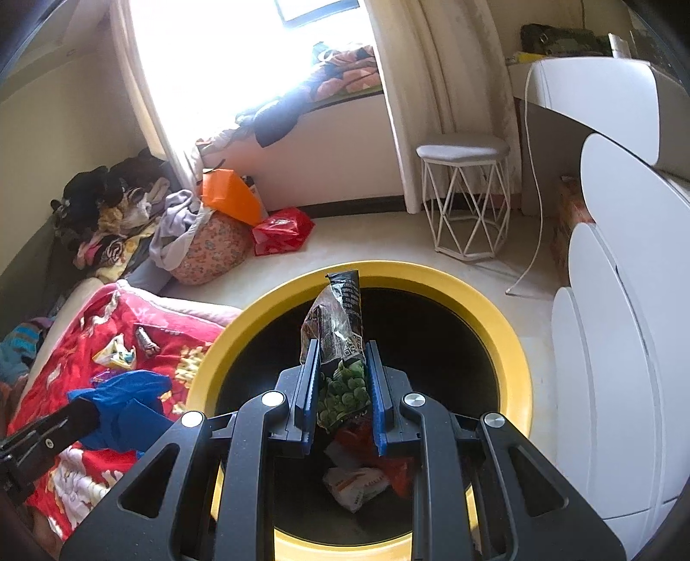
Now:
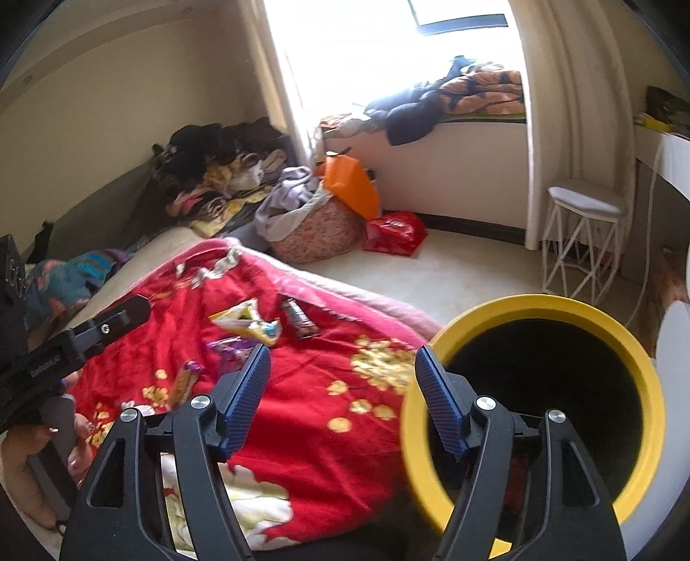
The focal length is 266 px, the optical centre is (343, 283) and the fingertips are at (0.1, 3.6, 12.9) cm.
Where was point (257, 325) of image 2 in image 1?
[119, 355]
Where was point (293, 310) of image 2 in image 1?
[141, 336]
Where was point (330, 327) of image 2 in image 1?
[166, 344]
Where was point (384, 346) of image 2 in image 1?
[199, 351]
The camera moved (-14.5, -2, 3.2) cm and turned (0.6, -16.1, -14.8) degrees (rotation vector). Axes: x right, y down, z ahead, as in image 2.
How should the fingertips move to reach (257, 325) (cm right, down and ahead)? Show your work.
Same point in image 1: (119, 355)
Lens distortion: too large to triangulate
Depth ≈ 31.8 cm
Right of the camera ≈ -10.7 cm
Down from the camera ≈ 5.2 cm
Offset = (right, down, depth) − fingertips = (-10.7, 5.2, 31.8) − (0.1, 3.6, 12.9) = (-10.8, 1.6, 18.9) cm
Between the fingers? no
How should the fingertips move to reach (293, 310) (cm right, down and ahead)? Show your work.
Same point in image 1: (141, 336)
Lens distortion: too large to triangulate
Depth ≈ 33.4 cm
Right of the camera ≈ -6.4 cm
Down from the camera ≈ 3.5 cm
Offset = (right, down, depth) − fingertips = (-6.4, 3.5, 33.4) − (0.1, 3.6, 12.9) = (-6.5, -0.1, 20.5) cm
Between the fingers? no
